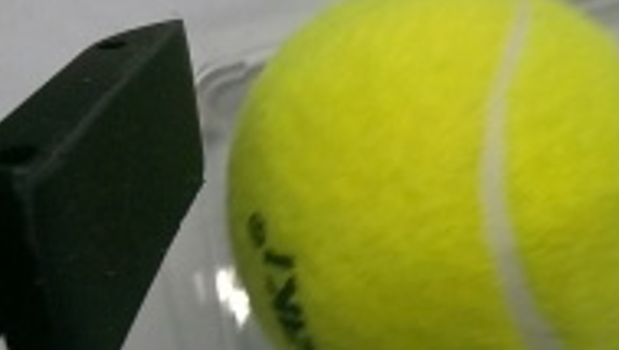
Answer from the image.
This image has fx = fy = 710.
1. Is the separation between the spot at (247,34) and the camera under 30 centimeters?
Yes.
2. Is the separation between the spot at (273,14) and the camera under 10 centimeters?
No.
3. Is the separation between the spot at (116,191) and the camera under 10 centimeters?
Yes.
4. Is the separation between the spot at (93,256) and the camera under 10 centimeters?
Yes.
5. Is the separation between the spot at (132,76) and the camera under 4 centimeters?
No.
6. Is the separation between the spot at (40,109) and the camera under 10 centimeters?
Yes.
